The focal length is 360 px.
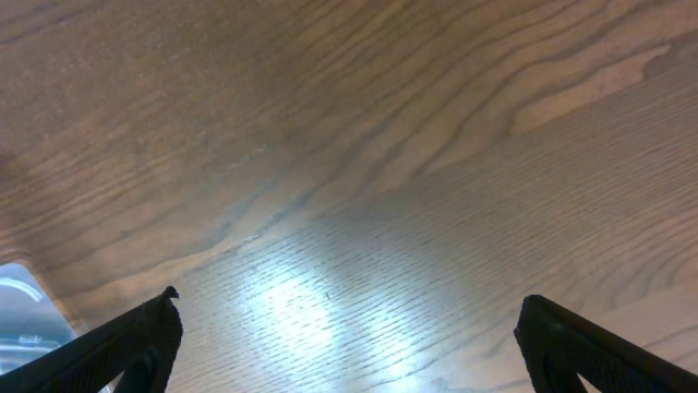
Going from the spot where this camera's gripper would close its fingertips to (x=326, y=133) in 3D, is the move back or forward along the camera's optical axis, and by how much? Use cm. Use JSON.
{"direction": "forward", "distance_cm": 15.9}

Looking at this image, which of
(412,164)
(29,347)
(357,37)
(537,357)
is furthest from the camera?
(29,347)

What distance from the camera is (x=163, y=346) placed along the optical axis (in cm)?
8.9

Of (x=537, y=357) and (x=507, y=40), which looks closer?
(x=537, y=357)

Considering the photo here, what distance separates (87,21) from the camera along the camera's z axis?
22.8cm

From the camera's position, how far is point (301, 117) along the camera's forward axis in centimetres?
25.0

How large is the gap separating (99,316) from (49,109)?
16.2cm

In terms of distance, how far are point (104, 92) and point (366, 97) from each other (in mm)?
180

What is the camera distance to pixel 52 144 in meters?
0.247

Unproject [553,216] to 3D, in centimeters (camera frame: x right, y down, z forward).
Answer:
(16.4, 1.7, 27.8)

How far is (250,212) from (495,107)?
7.69 inches

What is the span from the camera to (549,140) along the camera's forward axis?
0.262 meters

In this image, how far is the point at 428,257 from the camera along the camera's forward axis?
0.282 meters

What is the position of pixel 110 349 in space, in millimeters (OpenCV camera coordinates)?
(-47, 31, 70)

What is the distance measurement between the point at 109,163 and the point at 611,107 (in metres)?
0.367

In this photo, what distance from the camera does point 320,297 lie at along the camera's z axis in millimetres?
288

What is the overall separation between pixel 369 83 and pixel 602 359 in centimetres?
21.3

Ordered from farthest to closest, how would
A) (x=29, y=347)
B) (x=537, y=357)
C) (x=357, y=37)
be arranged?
(x=29, y=347) > (x=357, y=37) > (x=537, y=357)

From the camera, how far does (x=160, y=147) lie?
251 millimetres

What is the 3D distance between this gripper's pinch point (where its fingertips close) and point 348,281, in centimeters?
19.3

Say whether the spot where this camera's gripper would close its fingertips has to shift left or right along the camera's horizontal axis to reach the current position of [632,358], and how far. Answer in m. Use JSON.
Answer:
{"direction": "right", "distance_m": 0.052}

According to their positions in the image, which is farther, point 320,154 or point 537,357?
point 320,154

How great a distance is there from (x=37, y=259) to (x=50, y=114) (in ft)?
0.372

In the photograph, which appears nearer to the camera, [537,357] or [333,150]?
[537,357]

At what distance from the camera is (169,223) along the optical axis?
266 mm

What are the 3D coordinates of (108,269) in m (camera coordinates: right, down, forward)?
(-0.185, 0.058, 0.273)

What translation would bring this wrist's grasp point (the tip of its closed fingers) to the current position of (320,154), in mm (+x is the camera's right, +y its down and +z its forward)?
(-18, -64, 162)
